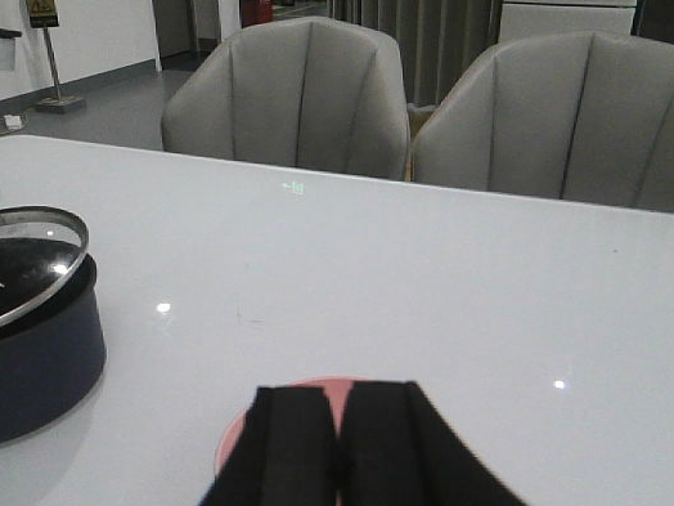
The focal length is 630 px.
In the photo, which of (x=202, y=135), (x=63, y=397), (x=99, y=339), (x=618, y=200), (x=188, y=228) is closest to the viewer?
(x=63, y=397)

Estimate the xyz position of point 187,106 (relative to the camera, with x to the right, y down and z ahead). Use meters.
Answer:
(-0.285, -0.279, 1.204)

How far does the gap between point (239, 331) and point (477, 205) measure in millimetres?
394

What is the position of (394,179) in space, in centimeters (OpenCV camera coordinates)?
(9.9, -12.6, 109.6)

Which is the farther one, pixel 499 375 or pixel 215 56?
pixel 215 56

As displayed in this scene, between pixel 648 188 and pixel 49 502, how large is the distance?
0.939 meters

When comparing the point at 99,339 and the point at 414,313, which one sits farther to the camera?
the point at 414,313

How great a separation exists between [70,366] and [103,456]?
0.225 feet

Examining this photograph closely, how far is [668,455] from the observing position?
0.437 meters

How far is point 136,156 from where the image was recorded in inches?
39.50

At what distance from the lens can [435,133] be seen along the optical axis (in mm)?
1069

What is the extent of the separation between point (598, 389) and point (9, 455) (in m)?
0.434

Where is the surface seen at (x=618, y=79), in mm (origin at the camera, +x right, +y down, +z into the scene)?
(452, -279, 1041)

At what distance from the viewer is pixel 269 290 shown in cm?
63.2

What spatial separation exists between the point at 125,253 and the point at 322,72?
25.31 inches

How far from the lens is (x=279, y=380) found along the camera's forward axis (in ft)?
1.663

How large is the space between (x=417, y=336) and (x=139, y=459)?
25.3 cm

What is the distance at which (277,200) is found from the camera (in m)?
0.845

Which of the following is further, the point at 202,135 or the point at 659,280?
the point at 202,135

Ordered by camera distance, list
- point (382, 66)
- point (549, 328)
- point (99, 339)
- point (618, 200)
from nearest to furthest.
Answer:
point (99, 339)
point (549, 328)
point (618, 200)
point (382, 66)

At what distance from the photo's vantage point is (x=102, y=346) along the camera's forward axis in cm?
50.4

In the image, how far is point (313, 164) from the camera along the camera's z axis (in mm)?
1253

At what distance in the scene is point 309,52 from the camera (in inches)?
48.35
